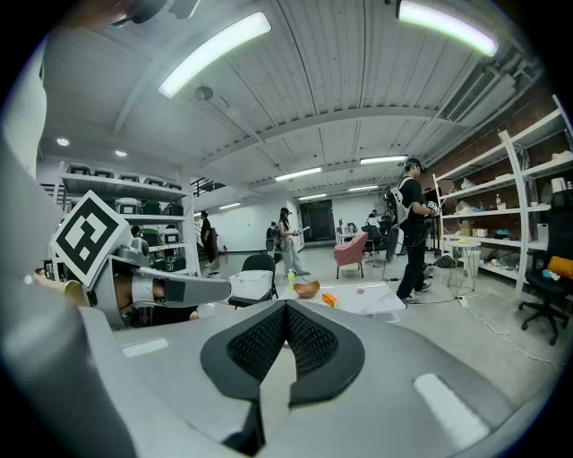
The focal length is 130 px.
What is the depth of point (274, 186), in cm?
490.6
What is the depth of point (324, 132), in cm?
226.3
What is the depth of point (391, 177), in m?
4.558
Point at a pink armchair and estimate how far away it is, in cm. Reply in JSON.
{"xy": [346, 253], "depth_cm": 242.2}
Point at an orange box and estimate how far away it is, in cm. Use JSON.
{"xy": [329, 300], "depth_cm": 87.2}
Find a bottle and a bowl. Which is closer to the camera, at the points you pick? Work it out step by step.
Bottle: at (291, 275), depth ~ 127.2 cm
Bowl: at (311, 292), depth ~ 103.5 cm
Compare the depths: 103.5 < 127.2
Closer: bowl
